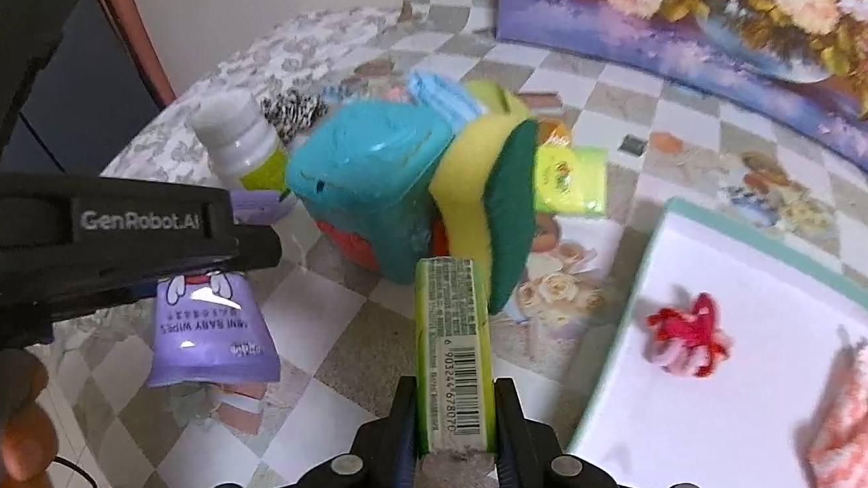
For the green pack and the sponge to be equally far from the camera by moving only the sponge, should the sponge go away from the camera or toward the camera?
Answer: toward the camera
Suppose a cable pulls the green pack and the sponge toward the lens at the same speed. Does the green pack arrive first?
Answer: yes
